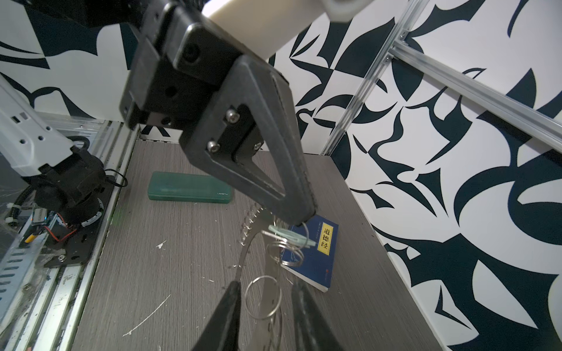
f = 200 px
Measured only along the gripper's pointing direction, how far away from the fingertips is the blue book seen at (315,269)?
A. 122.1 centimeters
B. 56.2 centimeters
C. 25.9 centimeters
C.
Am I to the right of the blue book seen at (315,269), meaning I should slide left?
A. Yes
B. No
B.
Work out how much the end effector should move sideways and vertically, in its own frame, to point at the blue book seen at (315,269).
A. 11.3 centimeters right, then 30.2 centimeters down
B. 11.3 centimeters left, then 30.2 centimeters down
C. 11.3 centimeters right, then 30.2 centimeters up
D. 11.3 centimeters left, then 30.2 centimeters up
A.
